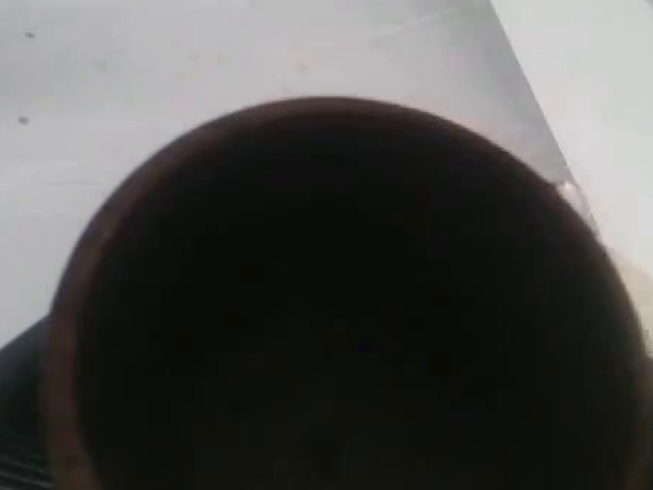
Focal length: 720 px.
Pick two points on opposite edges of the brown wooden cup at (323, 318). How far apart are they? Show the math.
Physical size ~ 7.0 cm
Opposite edges: (51, 318), (636, 318)
Size in pixels = 636 - 51 = 585 px
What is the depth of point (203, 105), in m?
0.620
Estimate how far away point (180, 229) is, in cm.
9.9
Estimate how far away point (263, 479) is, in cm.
12.3
